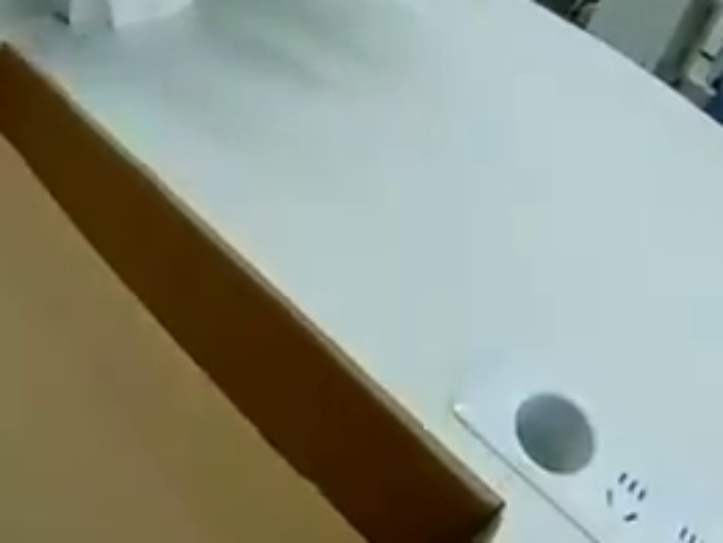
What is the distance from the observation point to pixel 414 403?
0.798 ft

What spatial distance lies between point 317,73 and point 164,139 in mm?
145

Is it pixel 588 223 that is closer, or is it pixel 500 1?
pixel 588 223

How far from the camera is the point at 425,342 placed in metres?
0.268

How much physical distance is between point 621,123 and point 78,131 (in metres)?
0.483

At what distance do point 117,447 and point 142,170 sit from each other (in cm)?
9.4

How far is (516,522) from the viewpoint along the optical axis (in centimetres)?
21.4

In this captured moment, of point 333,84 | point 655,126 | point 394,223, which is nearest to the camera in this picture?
point 394,223

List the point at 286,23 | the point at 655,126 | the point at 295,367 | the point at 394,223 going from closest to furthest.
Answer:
the point at 295,367 → the point at 394,223 → the point at 286,23 → the point at 655,126

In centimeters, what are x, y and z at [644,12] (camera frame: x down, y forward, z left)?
(-127.5, 236.1, -132.3)

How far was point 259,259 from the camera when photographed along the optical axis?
279 millimetres

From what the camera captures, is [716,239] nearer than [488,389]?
No

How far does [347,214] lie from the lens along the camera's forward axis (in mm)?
317

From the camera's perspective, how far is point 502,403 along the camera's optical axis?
25.4 centimetres

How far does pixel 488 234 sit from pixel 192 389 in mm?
208

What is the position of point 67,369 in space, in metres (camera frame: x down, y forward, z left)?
(0.030, 0.174, 0.097)

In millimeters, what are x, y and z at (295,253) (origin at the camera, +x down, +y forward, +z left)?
(-9, 288, 33)

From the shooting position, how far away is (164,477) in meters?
0.159

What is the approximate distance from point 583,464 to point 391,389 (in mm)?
95

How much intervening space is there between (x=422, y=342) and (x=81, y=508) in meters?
0.169

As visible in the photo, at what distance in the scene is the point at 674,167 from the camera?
0.488 metres

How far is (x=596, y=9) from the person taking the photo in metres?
2.522

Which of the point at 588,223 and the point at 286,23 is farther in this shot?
the point at 286,23
